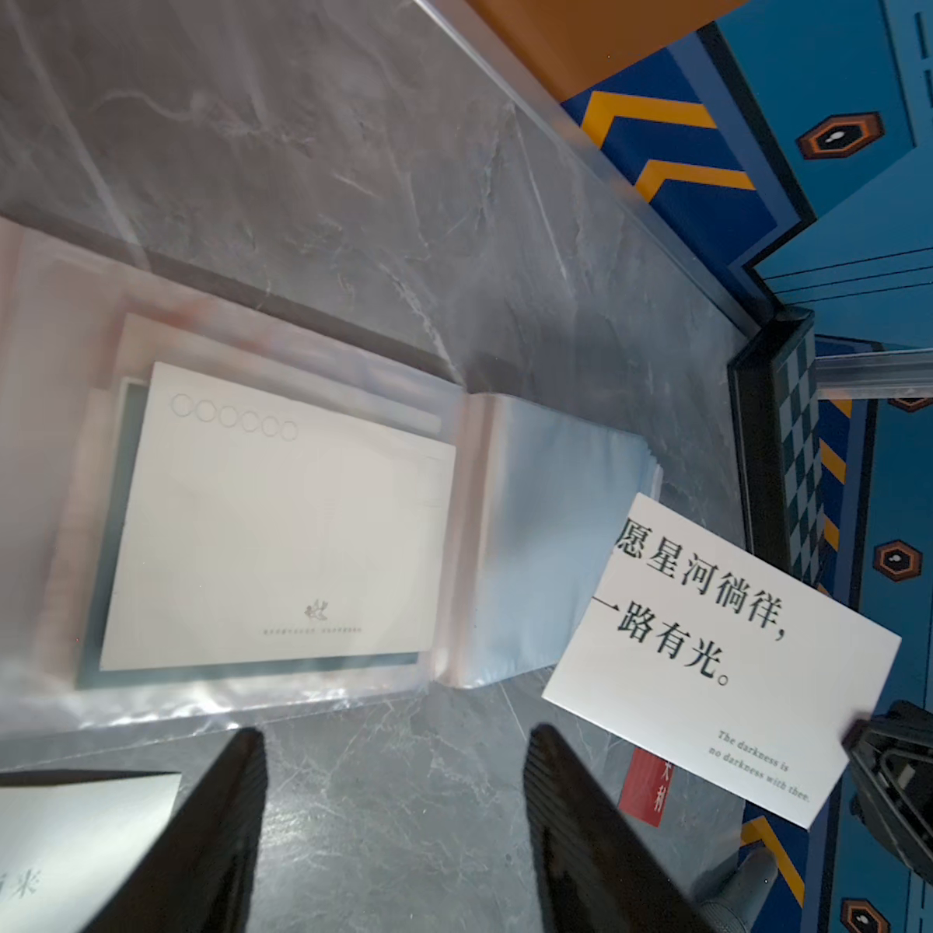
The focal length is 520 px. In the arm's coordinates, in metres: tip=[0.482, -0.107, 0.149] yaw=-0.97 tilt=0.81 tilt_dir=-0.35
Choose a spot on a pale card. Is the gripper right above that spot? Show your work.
Pale card: pixel (277, 524)
Spot straight below the gripper: (192, 607)
Offset right in the picture ~ 0.032 m
Offset up in the picture ~ 0.024 m
Picture right, in the arm's axes = (cos(yaw), sin(yaw)) = (cos(-0.97), sin(-0.97)) = (0.565, -0.825)
Picture up, in the arm's axes = (-sin(yaw), cos(yaw)) = (0.825, 0.565)
Move = offset right * picture right + offset up * picture up = 0.032 * (0.565, -0.825) + 0.024 * (0.825, 0.565) = (0.038, -0.013) m
New position = tip + move = (0.482, -0.107) + (0.038, -0.013) = (0.520, -0.120) m
Distance to move = sqrt(0.038**2 + (-0.013)**2) = 0.040 m
Lined up (within 0.02 m)? 0.040 >= 0.02, so no
